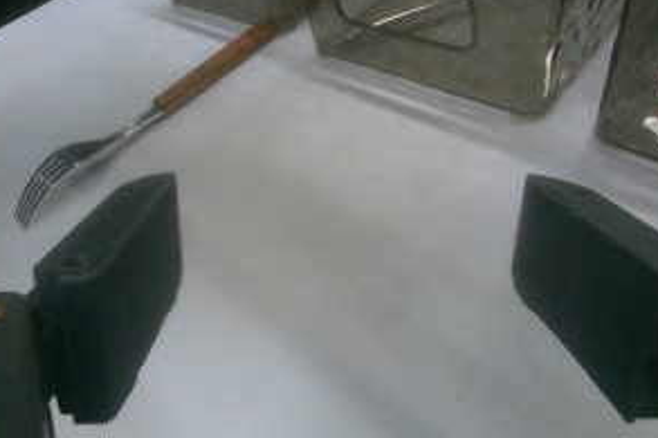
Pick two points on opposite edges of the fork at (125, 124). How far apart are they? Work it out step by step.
Physical size ~ 19.5 cm
Edges: (16, 208), (259, 22)
Size in pixels = sqrt((259 - 16)**2 + (208 - 22)**2) = 306 px
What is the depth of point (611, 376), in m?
0.076
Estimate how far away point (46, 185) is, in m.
0.274
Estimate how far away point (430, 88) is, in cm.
27.0
